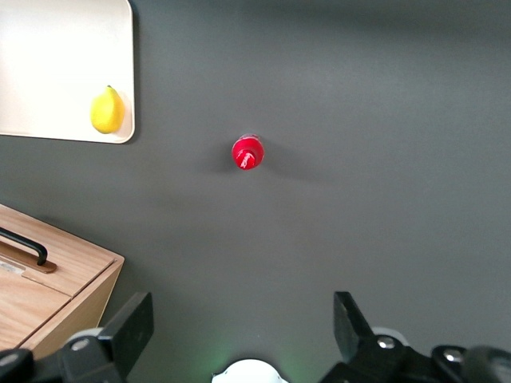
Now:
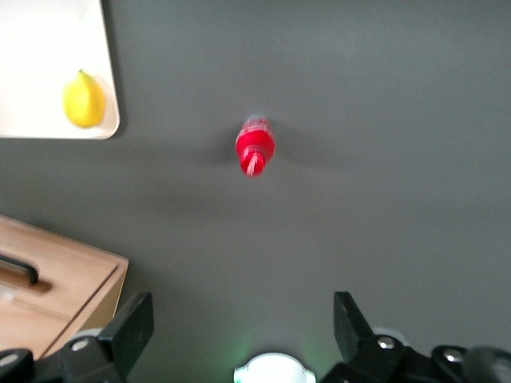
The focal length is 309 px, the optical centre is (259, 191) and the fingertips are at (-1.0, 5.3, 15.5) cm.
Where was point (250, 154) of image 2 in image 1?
[244, 153]
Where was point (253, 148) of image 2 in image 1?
[246, 150]
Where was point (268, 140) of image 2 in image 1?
[259, 147]
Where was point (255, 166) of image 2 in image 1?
[248, 160]
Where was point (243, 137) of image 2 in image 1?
[239, 143]
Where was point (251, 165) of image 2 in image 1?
[245, 161]
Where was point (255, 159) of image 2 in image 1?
[248, 156]
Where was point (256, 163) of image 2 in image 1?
[249, 158]
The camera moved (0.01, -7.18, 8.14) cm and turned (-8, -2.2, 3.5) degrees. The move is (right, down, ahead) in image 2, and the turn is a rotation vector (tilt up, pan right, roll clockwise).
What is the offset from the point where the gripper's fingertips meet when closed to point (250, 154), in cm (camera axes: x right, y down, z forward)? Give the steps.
Match in image 1: (244, 153)
Lens distortion: small
With the camera's turn undone = (244, 153) rotated by (8, 2.2, -3.5) degrees = (252, 109)
Shift in y = 109 - 154 = -45 px
Pixels from centre = 109 - 191 = -82 px
Depth = (focal length * move down - pixels from centre * move ahead) / shift = (309 * (-7.18) - (-82) * 8.14) / (-45) = (-2218.62 - (-667.48)) / (-45) = -1551.14 / (-45) = 34.5 cm
Right of the camera = (x - centre x) * depth / focal length = (250 - 259) * 34.5 / 309 = -1.0 cm
Down from the camera = (y - centre y) * depth / focal length = (154 - 191) * 34.5 / 309 = -4.1 cm
Offset = (right, down, depth) - fingertips = (-1.0, -4.1, 34.5) - (-1.0, 5.3, 15.5) = (0.0, -9.4, 19.0) cm
Would closing now pinch that exact spot? no
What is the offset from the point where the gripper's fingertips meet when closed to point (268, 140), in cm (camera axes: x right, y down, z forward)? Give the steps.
Match in image 1: (259, 147)
Lens distortion: small
With the camera's turn undone = (259, 147) rotated by (8, 2.2, -3.5) degrees = (267, 101)
Shift in y = 101 - 140 = -39 px
Pixels from centre = 101 - 191 = -90 px
Depth = (focal length * move down - pixels from centre * move ahead) / shift = (309 * (-7.18) - (-90) * 8.14) / (-39) = (-2218.62 - (-732.6)) / (-39) = -1486.02 / (-39) = 38.1 cm
Right of the camera = (x - centre x) * depth / focal length = (268 - 259) * 38.1 / 309 = 1.1 cm
Down from the camera = (y - centre y) * depth / focal length = (140 - 191) * 38.1 / 309 = -6.3 cm
Offset = (right, down, depth) - fingertips = (1.1, -6.3, 38.1) - (-1.0, 5.3, 15.5) = (2.1, -11.6, 22.6) cm
Would closing now pinch that exact spot? no
